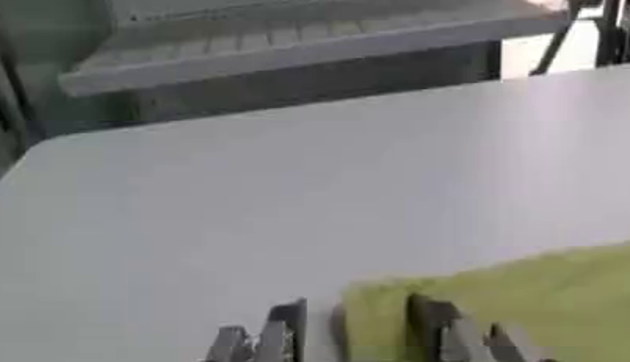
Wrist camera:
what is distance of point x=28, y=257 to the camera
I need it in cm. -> 30 cm
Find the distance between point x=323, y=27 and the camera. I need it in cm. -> 101 cm
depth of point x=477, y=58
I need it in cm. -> 130 cm
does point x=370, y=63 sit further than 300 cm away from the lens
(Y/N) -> N
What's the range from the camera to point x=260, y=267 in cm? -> 27 cm
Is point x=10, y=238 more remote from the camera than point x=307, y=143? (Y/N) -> N
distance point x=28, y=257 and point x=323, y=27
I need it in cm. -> 81 cm
